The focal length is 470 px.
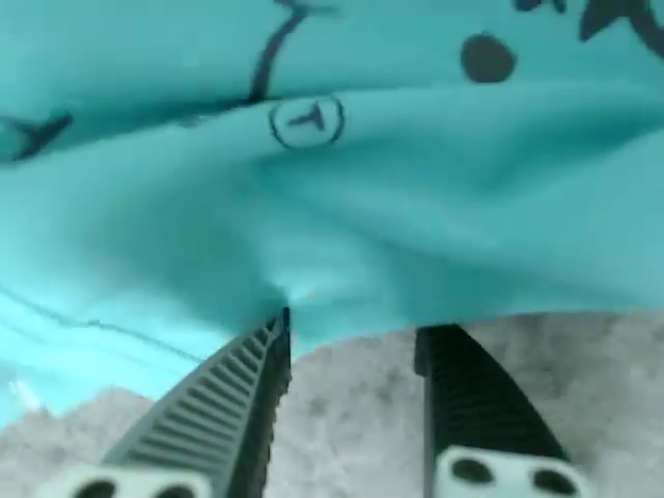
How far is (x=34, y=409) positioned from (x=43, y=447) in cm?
2.2

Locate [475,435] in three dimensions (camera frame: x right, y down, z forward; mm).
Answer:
(26, 32, 83)

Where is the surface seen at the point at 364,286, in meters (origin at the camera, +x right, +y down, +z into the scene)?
(0.009, 0.010, 0.129)

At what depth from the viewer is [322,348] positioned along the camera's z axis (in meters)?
0.145

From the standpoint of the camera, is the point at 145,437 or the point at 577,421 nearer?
the point at 145,437

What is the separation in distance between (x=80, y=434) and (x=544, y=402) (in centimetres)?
16.3

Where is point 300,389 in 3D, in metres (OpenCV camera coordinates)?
(-0.010, 0.046, 0.156)

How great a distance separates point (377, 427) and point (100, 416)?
95 millimetres

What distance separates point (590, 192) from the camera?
12.0cm

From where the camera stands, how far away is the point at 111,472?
71 mm

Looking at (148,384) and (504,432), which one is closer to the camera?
(504,432)

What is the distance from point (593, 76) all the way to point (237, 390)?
10.4 centimetres

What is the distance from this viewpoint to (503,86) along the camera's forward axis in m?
0.105

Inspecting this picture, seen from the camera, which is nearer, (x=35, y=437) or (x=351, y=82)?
(x=351, y=82)

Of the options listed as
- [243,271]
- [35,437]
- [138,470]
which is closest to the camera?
[138,470]

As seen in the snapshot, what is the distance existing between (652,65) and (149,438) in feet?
0.428

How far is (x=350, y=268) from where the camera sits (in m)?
0.127

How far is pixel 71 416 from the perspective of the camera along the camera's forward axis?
0.154m

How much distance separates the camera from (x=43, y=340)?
128 millimetres

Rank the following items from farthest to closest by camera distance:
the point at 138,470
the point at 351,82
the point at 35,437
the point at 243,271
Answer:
1. the point at 35,437
2. the point at 243,271
3. the point at 351,82
4. the point at 138,470

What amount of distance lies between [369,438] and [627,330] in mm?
95

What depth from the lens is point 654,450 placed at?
199 millimetres

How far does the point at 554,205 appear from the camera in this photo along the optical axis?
0.391 feet
